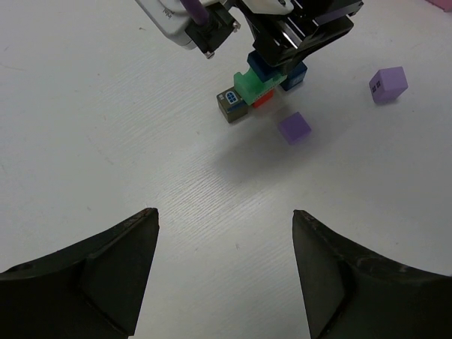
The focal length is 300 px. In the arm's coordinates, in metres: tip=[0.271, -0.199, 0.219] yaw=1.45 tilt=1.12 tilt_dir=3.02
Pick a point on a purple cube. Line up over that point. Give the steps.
Purple cube: pixel (388, 82)
Spot straight below the gripper: (232, 237)
Offset right in the picture: about 0.189 m
Offset up in the picture: about 0.181 m
Picture right, in the arm's axes = (cos(yaw), sin(yaw)) = (cos(1.45), sin(1.45)) = (0.121, 0.993)
Picture up, in the arm's axes = (-sin(yaw), cos(yaw)) = (-0.993, 0.121)
Move = offset right * picture right + offset up * picture up = 0.189 * (0.121, 0.993) + 0.181 * (-0.993, 0.121) = (-0.157, 0.210) m
Target = tip + move = (0.271, -0.199) + (-0.157, 0.210) = (0.114, 0.011) m
Distance to move = sqrt((-0.157)^2 + 0.210^2) = 0.262 m
Lined up before moving (within 0.02 m)? 0.262 >= 0.02, so no
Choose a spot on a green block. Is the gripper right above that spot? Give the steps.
Green block: pixel (250, 88)
Spot straight below the gripper: (232, 237)
Offset right in the picture: about 0.021 m
Offset up in the picture: about 0.162 m
Picture right, in the arm's axes = (cos(yaw), sin(yaw)) = (cos(1.45), sin(1.45)) = (0.121, 0.993)
Picture up, in the arm's axes = (-sin(yaw), cos(yaw)) = (-0.993, 0.121)
Move = offset right * picture right + offset up * picture up = 0.021 * (0.121, 0.993) + 0.162 * (-0.993, 0.121) = (-0.158, 0.040) m
Target = tip + move = (0.271, -0.199) + (-0.158, 0.040) = (0.113, -0.159) m
Distance to move = sqrt((-0.158)^2 + 0.040^2) = 0.163 m
Lined up (within 0.02 m)? 0.163 >= 0.02, so no
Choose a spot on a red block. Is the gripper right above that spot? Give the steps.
Red block: pixel (268, 95)
Spot straight below the gripper: (232, 237)
Offset right in the picture: about 0.046 m
Offset up in the picture: about 0.178 m
Picture right, in the arm's axes = (cos(yaw), sin(yaw)) = (cos(1.45), sin(1.45)) = (0.121, 0.993)
Picture up, in the arm's axes = (-sin(yaw), cos(yaw)) = (-0.993, 0.121)
Move = offset right * picture right + offset up * picture up = 0.046 * (0.121, 0.993) + 0.178 * (-0.993, 0.121) = (-0.171, 0.067) m
Target = tip + move = (0.271, -0.199) + (-0.171, 0.067) = (0.100, -0.132) m
Distance to move = sqrt((-0.171)^2 + 0.067^2) = 0.184 m
Lined up (within 0.02 m)? 0.184 >= 0.02, so no
